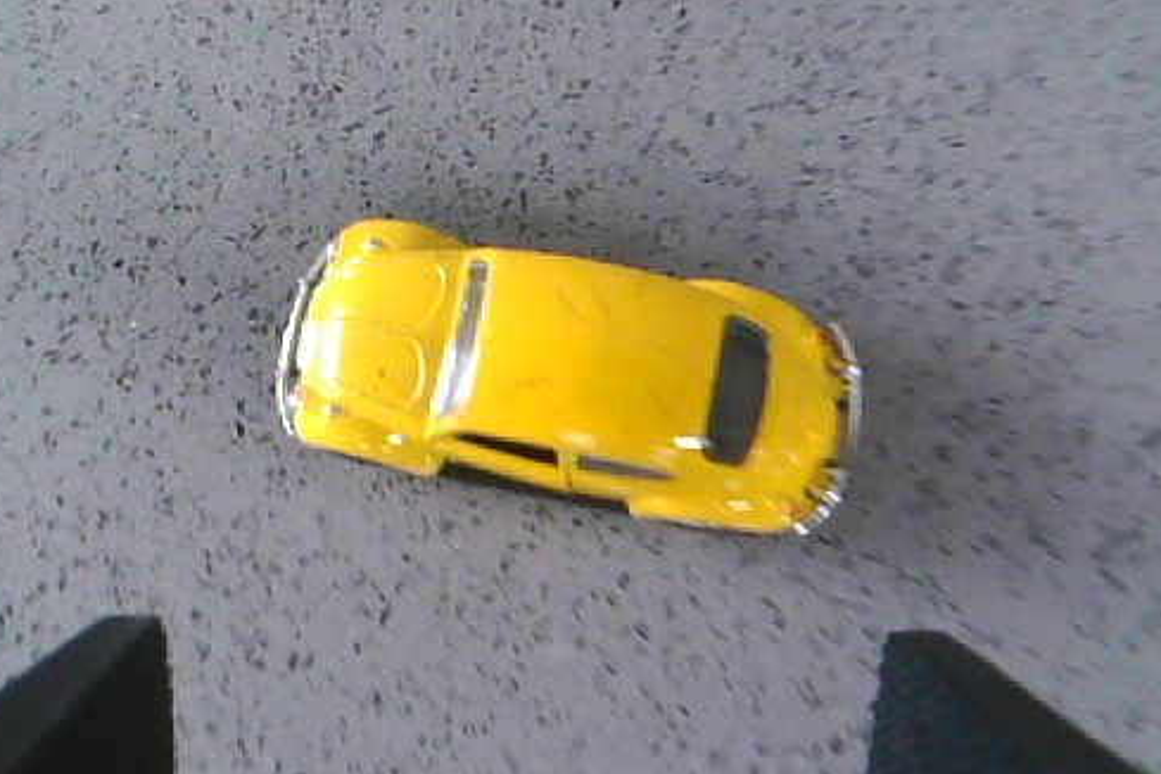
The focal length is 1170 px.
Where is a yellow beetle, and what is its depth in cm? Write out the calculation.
Position in the image: (680, 400)
Endpoints: (550, 488), (593, 261)
Span in the image = √((593 - 550)² + (488 - 261)²) = 231 px
True span ≈ 4.2 cm
Depth = focal length · true span / span in the image = 1170 · 4.2 / 231 = 21.3 cm
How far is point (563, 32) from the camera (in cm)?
25.5
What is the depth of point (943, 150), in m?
0.241
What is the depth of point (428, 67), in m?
0.256
